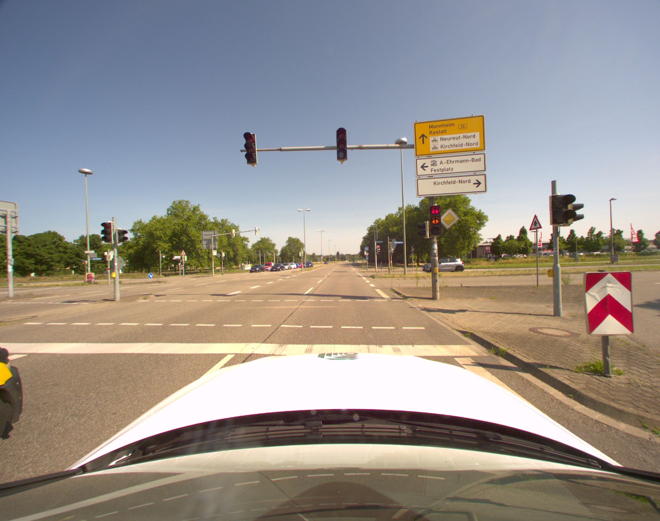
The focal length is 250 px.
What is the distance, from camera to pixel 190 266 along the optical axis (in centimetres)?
5023

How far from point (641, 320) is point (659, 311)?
188 centimetres

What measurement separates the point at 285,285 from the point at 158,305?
799 cm

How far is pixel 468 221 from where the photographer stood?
43624 millimetres

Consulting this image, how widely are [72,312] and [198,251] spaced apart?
4709 cm

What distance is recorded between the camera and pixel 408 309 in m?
7.57

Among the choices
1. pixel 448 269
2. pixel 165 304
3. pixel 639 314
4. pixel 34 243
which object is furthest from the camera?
pixel 34 243

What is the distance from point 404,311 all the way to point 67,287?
3239 centimetres

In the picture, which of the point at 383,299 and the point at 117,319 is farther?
the point at 383,299

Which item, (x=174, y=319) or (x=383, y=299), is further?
(x=383, y=299)

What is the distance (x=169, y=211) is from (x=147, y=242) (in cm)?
1022

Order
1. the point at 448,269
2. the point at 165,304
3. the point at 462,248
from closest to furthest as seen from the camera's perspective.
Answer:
1. the point at 165,304
2. the point at 448,269
3. the point at 462,248

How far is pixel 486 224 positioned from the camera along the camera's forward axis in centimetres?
4515

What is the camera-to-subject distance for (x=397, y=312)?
729 centimetres

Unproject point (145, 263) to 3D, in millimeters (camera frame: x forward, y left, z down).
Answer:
(50136, 38324, 868)

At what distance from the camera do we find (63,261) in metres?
59.0

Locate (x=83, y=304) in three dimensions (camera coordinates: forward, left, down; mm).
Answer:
(10237, 10418, 1868)

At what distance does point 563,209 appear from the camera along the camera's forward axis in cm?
640

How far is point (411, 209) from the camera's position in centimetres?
5174

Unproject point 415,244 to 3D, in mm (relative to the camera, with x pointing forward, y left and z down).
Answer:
(51075, -16685, -2889)

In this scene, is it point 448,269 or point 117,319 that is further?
point 448,269

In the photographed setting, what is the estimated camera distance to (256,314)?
7073 millimetres

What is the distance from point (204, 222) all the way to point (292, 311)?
53.1 m
